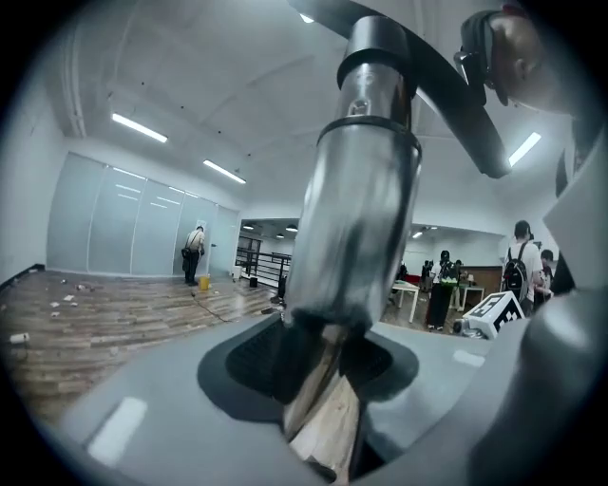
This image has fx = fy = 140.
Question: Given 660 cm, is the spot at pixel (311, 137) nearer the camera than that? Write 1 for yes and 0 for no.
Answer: 1

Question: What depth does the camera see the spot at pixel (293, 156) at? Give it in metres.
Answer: 3.578 m.

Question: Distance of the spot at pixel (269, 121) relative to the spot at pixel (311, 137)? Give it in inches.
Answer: 39.2 in.

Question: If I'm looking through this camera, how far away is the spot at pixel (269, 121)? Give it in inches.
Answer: 97.7 in.

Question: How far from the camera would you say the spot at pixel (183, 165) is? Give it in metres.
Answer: 2.905 m.

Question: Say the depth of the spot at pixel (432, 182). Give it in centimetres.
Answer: 261.9 cm.

